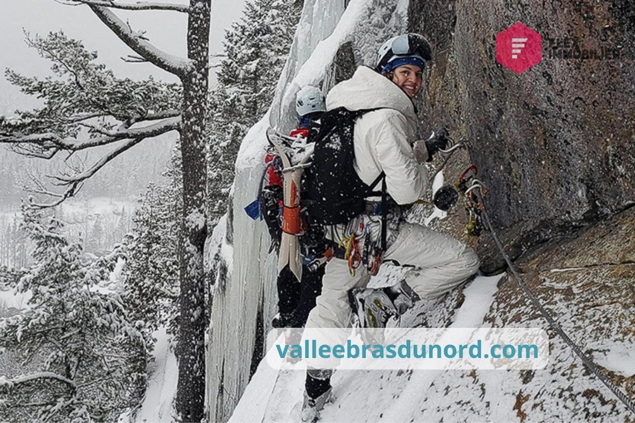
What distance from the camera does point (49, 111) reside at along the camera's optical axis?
27.6 feet

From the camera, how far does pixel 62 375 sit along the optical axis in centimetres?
1522

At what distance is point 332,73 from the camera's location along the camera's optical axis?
6668 millimetres

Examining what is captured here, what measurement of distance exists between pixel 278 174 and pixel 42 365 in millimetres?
15559

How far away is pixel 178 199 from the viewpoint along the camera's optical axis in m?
23.0

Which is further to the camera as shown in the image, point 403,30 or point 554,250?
point 403,30

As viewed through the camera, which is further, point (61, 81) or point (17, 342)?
point (17, 342)

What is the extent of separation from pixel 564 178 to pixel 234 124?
17445 millimetres

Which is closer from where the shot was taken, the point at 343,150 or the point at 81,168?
the point at 343,150

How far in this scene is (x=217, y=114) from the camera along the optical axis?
67.6ft

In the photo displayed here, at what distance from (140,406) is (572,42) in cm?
2096

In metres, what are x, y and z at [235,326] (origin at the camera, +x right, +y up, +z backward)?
(-1.43, -2.01, -9.38)

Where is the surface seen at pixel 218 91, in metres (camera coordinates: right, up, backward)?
(-3.65, 4.40, -19.62)

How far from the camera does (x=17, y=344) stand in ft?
48.5

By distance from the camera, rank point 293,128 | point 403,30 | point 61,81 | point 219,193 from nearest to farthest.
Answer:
1. point 403,30
2. point 293,128
3. point 61,81
4. point 219,193

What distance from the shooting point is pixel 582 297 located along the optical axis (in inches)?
113

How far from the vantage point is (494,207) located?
4.07m

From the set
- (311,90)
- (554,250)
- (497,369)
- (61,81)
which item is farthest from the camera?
(61,81)

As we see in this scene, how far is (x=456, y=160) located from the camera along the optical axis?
5277 mm

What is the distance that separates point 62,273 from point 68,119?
8.20 meters

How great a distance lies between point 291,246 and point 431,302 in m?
1.13

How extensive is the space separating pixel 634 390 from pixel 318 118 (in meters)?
3.15

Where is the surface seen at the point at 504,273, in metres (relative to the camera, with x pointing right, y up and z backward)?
(1.26, -0.42, -3.60)
